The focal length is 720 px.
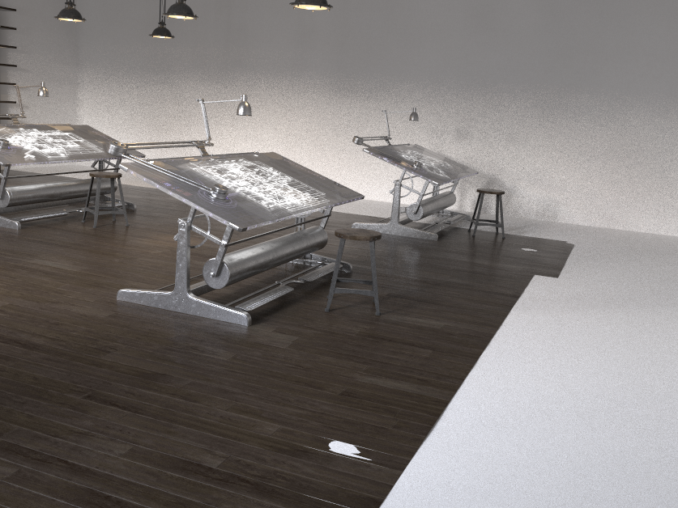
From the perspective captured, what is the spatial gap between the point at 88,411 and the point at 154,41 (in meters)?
9.73

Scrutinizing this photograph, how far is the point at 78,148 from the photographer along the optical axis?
24.9 ft

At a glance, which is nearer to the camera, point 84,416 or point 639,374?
point 84,416

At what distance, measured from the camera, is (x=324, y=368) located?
3.74 meters

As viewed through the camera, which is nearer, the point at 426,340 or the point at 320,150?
the point at 426,340

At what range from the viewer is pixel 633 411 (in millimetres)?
3489

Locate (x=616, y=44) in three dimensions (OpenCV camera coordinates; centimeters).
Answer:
(351, -265, 908)

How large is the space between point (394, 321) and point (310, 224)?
11.9 feet

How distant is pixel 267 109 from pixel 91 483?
9079 mm

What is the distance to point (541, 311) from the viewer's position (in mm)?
5149

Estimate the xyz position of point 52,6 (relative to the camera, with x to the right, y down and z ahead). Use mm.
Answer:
(-4700, -4068, 11578)

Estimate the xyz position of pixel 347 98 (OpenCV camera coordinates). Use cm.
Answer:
(12, -230, 1053)

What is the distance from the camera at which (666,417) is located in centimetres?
344

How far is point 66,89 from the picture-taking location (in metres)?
12.1

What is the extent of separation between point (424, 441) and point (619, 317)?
2711 millimetres

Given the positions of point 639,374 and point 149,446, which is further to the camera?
point 639,374

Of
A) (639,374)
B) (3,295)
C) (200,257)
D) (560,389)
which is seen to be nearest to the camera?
(560,389)

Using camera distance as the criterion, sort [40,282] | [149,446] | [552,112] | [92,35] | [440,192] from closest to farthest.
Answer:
[149,446], [40,282], [552,112], [440,192], [92,35]

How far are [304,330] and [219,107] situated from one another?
7.76m

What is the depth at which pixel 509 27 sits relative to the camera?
31.2 feet

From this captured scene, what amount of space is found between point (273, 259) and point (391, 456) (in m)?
2.34

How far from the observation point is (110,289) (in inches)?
193

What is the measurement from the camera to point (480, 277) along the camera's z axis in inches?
239
